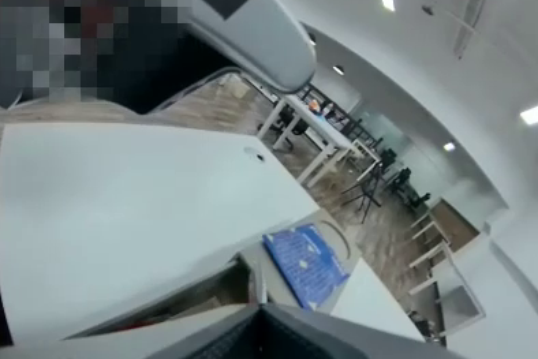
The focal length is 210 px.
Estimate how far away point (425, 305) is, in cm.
246.4
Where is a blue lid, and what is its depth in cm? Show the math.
Location: (303, 264)
Opposite edges: (288, 230), (329, 298)
Span in the image = √((329 − 288)² + (298 − 230)²) = 79 px
Actual span ≈ 9.4 cm
Distance = focal length × actual span / span in the image = 210 × 9.4 / 79 = 25.0 cm
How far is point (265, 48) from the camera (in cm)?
7.6
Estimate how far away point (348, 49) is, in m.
3.634
